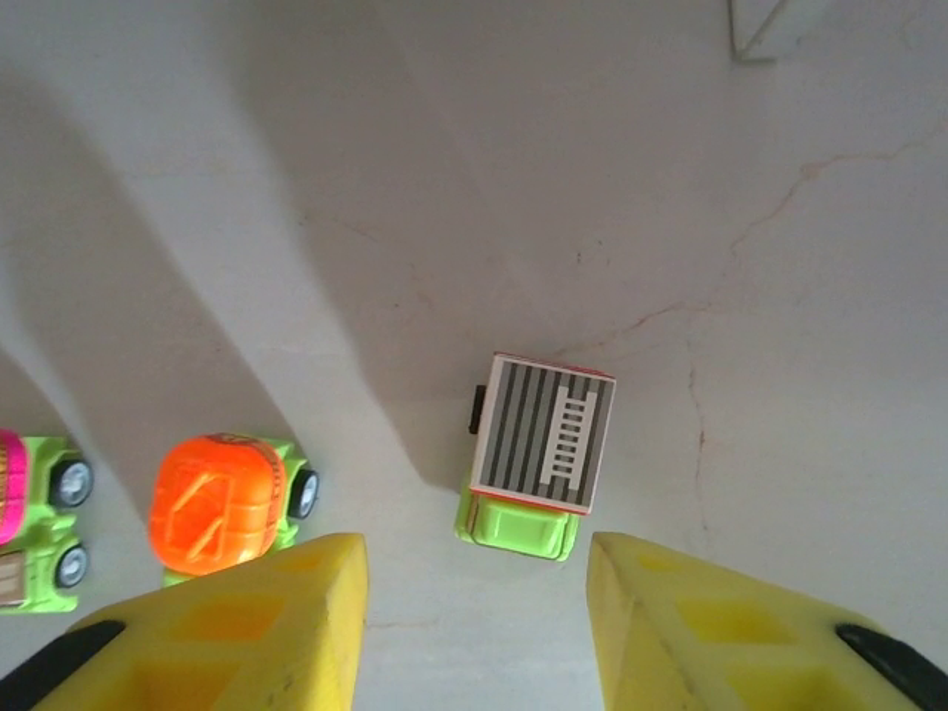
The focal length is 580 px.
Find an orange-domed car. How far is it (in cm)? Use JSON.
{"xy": [228, 489], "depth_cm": 12.3}
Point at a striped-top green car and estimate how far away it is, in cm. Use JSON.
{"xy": [45, 474], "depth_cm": 14.8}
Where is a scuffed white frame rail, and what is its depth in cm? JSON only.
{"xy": [759, 40], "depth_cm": 14.3}
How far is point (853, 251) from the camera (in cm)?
15.2
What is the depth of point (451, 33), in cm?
15.9
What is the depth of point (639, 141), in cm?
15.6
